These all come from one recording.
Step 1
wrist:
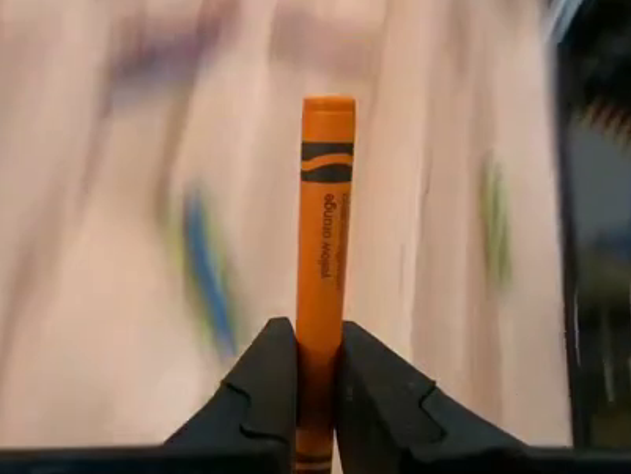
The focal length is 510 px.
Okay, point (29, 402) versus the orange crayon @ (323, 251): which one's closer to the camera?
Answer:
The orange crayon @ (323, 251)
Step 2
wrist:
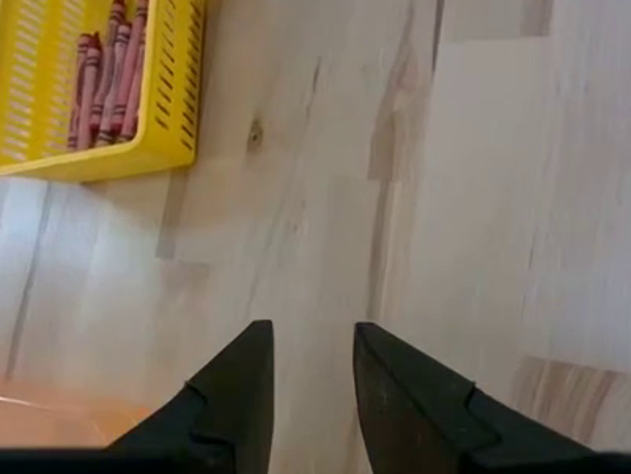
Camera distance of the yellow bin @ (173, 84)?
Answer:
243 millimeters
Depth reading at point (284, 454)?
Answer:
218 millimeters
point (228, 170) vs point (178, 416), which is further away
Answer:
Point (228, 170)
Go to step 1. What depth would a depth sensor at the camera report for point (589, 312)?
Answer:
428 millimeters
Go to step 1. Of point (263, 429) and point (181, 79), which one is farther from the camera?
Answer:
Point (181, 79)
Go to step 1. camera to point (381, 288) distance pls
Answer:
345 millimeters
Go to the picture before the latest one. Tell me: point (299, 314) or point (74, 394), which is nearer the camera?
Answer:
Point (299, 314)
